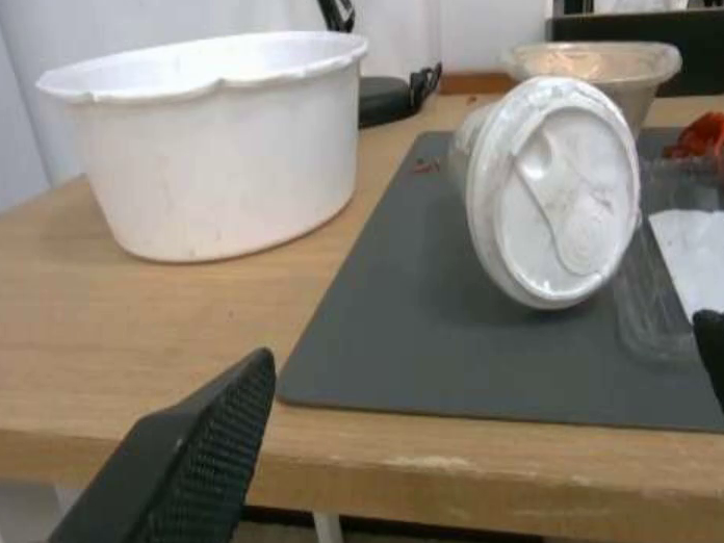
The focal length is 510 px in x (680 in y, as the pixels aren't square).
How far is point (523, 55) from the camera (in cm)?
49.3
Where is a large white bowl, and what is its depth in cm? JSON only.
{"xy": [218, 143], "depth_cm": 30.8}
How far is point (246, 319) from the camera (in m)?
0.289
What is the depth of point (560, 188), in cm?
23.7
